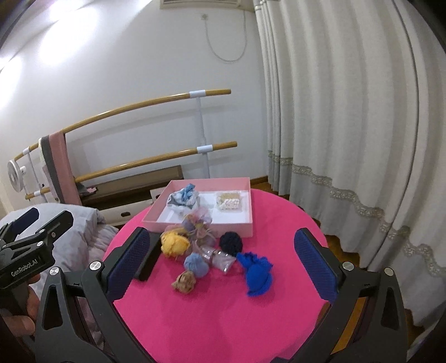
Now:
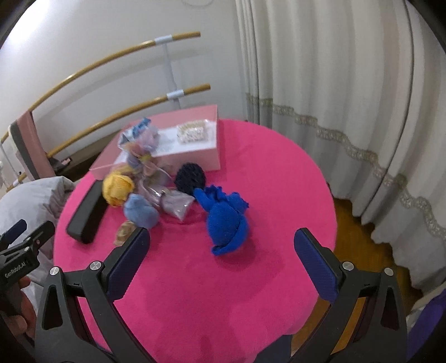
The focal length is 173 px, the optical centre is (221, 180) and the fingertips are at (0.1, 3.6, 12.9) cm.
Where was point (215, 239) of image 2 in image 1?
[250, 287]
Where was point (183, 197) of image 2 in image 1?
[228, 258]
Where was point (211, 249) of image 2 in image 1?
[246, 293]
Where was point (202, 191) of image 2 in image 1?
[242, 255]
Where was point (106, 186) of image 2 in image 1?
[169, 243]
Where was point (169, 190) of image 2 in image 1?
[217, 251]
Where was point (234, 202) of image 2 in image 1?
[264, 264]
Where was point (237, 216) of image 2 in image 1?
[265, 273]
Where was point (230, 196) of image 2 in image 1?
[261, 259]
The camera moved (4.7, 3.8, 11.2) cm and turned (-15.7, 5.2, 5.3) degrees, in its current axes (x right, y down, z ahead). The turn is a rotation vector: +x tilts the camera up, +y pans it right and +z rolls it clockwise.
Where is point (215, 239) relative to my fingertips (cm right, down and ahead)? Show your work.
Same point in image 1: (250, 287)
Lens distortion: too large to triangulate
Depth by eye ~ 18.3 cm
Right of the camera ~ -0.7 cm
Down from the camera ~ 6.6 cm
From the fingertips = (right, down, depth) - fingertips = (-0.7, 6.6, 18.3) - (0.1, 3.6, 12.9) = (-0.8, 3.0, 5.4) cm
Between the fingers? no
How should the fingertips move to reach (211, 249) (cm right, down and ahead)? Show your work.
Same point in image 1: (246, 293)
Lens distortion: too large to triangulate
Depth by eye ~ 19.1 cm
Right of the camera ~ -1.1 cm
Down from the camera ~ 8.1 cm
From the fingertips = (right, down, depth) - fingertips = (-1.1, 8.1, 19.1) - (0.1, 3.6, 12.9) = (-1.2, 4.5, 6.2) cm
Between the fingers? no
